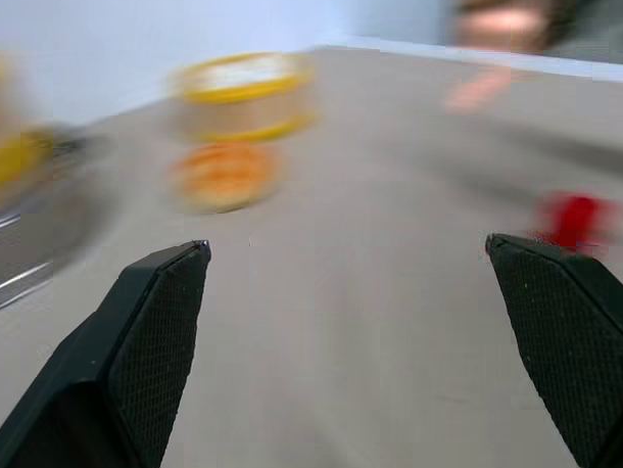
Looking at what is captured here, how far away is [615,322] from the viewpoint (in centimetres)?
6.1

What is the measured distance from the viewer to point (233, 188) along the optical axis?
1.131ft

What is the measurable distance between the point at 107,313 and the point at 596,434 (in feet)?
0.27

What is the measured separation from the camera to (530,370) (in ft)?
0.28

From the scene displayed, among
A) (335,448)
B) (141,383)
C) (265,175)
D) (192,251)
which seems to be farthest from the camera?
(265,175)

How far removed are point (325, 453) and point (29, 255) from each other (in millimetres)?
261

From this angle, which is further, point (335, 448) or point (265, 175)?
point (265, 175)

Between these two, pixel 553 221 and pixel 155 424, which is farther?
pixel 553 221

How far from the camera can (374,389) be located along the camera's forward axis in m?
0.20

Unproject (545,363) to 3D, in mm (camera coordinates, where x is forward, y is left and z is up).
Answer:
(79, -46, -26)

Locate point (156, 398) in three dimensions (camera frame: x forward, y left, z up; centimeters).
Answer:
(7.0, 2.7, -2.9)

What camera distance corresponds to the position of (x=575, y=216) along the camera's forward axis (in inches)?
9.05

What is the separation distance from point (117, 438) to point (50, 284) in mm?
279

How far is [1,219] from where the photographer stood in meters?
0.28

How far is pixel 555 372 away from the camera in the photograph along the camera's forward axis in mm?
76

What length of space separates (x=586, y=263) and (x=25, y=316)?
0.31m

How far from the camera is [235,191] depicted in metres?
0.34

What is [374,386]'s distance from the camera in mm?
196

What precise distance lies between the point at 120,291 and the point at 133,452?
1.03 inches

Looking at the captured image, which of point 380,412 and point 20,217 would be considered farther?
point 20,217

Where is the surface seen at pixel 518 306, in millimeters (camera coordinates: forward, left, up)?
(89, -46, -16)

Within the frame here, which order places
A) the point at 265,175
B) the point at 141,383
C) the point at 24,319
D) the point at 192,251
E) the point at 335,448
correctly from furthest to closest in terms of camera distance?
the point at 265,175
the point at 24,319
the point at 335,448
the point at 192,251
the point at 141,383

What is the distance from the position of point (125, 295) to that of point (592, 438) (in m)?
0.08
